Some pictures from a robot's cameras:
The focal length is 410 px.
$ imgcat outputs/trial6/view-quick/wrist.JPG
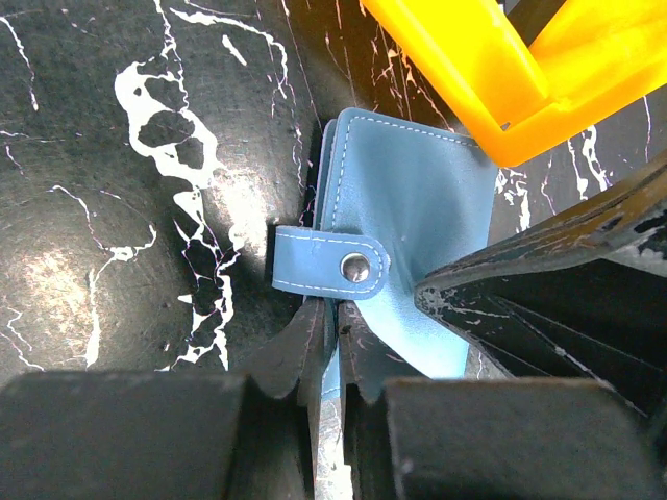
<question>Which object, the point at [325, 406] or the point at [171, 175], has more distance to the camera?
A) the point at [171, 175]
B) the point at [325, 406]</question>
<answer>B</answer>
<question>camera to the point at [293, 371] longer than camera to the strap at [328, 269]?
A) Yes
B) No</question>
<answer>B</answer>
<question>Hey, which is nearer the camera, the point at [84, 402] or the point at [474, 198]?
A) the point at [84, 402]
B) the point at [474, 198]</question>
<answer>A</answer>
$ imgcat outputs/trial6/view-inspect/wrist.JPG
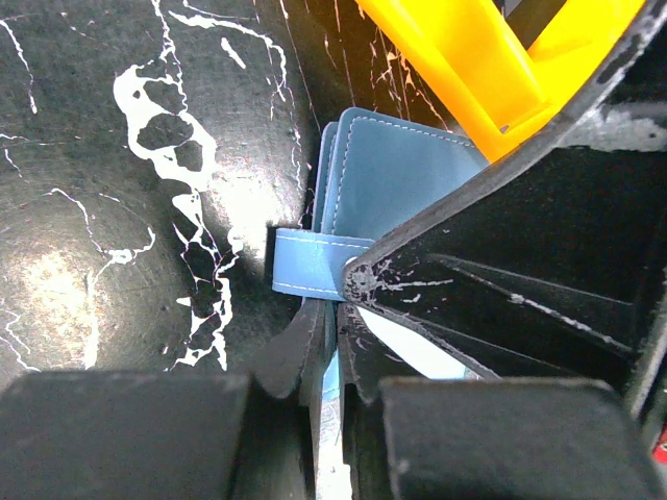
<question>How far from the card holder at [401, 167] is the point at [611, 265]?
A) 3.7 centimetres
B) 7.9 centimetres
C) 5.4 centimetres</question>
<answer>B</answer>
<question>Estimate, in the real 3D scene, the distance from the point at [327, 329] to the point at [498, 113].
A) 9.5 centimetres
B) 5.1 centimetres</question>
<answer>A</answer>
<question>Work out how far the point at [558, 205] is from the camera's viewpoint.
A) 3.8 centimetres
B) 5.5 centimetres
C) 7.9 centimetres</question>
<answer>C</answer>
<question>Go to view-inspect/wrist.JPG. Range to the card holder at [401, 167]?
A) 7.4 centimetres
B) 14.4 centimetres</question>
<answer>B</answer>
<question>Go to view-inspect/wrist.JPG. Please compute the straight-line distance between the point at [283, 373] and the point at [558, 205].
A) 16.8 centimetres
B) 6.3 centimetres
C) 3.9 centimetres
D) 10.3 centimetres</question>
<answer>B</answer>
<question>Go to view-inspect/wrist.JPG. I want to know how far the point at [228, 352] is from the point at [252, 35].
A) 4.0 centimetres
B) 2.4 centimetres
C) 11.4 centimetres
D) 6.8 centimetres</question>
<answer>C</answer>
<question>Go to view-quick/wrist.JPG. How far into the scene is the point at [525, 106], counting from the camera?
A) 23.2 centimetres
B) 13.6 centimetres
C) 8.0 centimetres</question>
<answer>B</answer>
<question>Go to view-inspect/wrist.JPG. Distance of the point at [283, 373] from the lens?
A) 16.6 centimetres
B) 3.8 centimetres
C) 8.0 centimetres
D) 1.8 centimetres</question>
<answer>C</answer>
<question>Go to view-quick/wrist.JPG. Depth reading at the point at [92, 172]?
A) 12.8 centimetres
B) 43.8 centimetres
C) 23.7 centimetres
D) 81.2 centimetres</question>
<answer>A</answer>
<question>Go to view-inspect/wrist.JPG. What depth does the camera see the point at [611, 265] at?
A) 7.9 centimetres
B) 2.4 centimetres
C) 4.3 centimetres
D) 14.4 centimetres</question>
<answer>A</answer>
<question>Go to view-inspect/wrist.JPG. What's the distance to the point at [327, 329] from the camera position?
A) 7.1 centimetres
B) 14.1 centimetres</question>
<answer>B</answer>
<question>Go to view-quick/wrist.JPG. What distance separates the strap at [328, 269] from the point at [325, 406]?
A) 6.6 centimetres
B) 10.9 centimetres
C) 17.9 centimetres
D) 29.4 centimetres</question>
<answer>A</answer>
